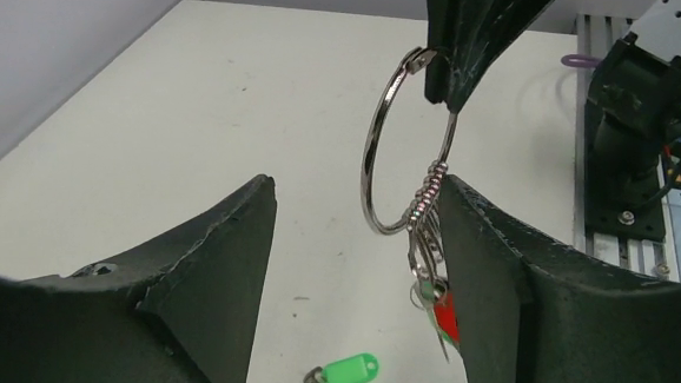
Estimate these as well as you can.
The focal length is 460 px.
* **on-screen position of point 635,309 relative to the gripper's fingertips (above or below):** Below.
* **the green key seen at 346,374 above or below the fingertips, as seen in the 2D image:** Below.
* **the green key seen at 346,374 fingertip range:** 11.3 in.
